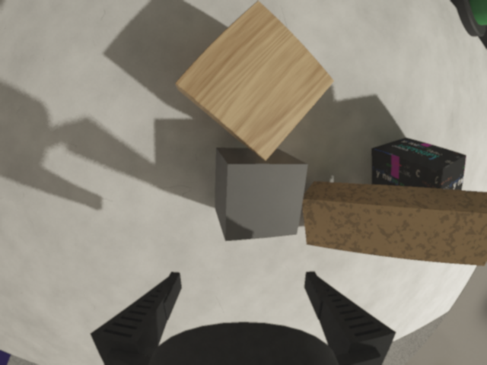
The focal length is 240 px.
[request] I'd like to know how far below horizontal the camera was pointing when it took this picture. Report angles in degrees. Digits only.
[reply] 66
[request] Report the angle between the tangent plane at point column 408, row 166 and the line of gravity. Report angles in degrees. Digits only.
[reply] 0
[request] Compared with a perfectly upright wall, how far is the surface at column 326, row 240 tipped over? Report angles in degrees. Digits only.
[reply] 41
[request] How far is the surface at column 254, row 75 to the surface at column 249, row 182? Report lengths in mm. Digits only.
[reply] 59
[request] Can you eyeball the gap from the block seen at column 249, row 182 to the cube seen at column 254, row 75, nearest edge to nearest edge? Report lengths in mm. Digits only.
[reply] 4
